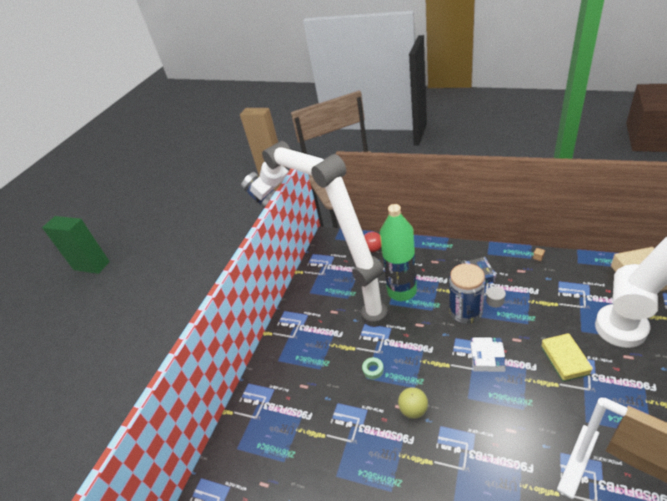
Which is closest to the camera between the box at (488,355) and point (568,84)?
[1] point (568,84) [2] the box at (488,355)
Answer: 2
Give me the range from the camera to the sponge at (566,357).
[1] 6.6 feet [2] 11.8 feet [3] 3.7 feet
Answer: 3
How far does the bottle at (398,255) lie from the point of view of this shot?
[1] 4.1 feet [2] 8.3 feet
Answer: 1
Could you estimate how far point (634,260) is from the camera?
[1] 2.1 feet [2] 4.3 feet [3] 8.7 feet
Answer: 2
